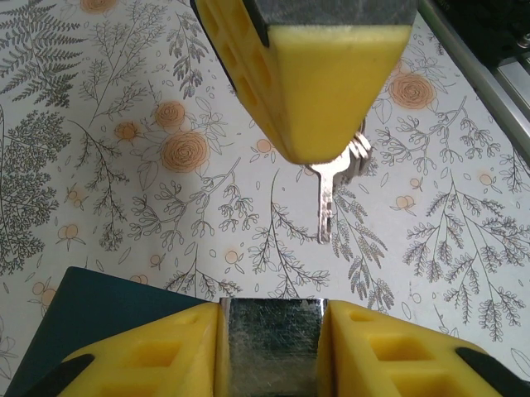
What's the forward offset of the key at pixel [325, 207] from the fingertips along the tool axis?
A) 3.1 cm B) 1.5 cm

B

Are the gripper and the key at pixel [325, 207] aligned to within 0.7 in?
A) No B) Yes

A

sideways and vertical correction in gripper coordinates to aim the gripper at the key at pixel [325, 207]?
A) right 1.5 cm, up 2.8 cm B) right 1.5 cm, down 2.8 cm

A

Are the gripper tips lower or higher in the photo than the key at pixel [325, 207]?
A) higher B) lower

B

